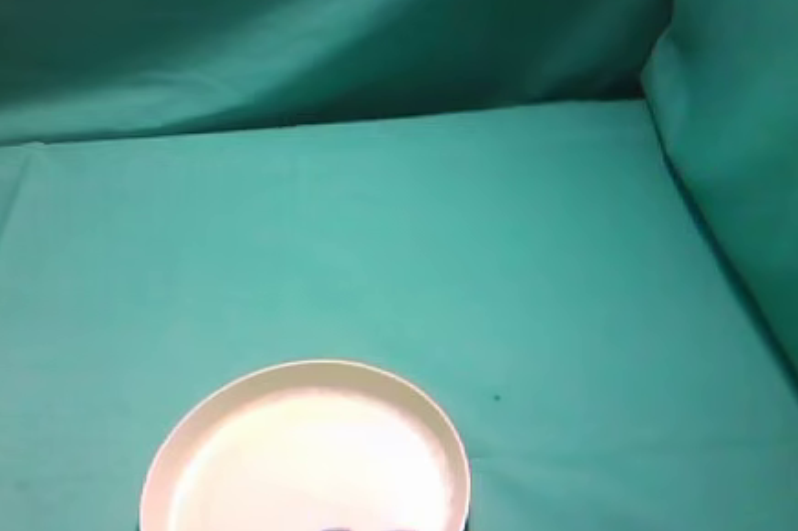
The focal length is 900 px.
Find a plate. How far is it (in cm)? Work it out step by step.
Location: (306, 447)
Edge pixels: (139, 520), (469, 474)
Size in pixels = √((469 − 139)² + (520 − 474)²) = 333 px
Real size ≈ 18.6 cm
Depth = focal length × real size / size in pixels = 900 × 18.6 / 333 = 50.3 cm
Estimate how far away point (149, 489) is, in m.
0.515
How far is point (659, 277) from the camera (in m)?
0.626
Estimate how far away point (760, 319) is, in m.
0.589
